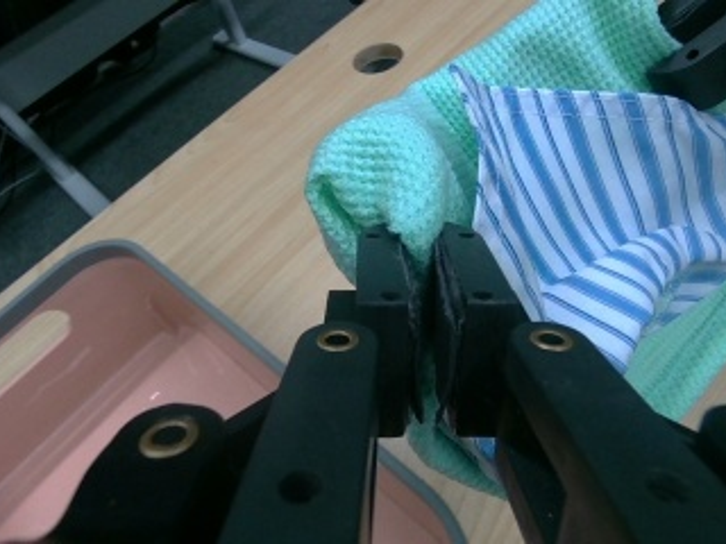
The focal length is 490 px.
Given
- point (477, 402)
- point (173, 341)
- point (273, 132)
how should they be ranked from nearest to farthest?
1. point (477, 402)
2. point (173, 341)
3. point (273, 132)

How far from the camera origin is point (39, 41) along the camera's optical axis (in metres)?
1.40

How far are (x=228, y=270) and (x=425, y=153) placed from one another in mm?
288

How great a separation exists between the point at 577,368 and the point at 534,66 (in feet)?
0.33

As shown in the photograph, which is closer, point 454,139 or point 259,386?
point 454,139

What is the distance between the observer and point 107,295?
0.30 meters

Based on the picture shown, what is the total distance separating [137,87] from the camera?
1824 millimetres

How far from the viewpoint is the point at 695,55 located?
0.13 meters

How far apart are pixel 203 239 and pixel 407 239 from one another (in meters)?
0.32

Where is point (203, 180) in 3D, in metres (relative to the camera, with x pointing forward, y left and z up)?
(0.433, 0.139, 0.080)

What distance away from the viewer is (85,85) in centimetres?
187.7

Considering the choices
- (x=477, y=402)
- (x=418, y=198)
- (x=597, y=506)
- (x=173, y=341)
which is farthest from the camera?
(x=173, y=341)

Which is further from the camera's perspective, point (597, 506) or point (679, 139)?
point (679, 139)

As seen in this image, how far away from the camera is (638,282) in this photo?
0.12 meters

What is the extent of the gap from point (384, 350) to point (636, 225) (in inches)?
3.73

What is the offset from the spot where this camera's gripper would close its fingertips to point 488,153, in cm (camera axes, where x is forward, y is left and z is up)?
(1.0, -1.8, 3.8)

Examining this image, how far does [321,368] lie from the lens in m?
0.07

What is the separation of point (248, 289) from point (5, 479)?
0.603 ft

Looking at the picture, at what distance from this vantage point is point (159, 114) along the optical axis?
1.69 metres

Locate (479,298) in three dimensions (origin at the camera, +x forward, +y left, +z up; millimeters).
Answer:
(82, -20, -4)

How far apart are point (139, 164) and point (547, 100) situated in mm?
1647

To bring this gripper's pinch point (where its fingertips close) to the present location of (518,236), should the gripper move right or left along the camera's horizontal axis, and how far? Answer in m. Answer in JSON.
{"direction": "right", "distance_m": 0.026}

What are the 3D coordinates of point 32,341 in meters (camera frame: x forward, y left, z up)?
(0.292, 0.192, -0.040)

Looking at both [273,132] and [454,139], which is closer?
[454,139]

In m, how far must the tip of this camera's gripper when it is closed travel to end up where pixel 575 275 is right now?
0.04

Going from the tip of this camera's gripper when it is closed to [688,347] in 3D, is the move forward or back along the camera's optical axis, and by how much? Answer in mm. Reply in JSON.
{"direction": "forward", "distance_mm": 48}

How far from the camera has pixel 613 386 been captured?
0.203 ft
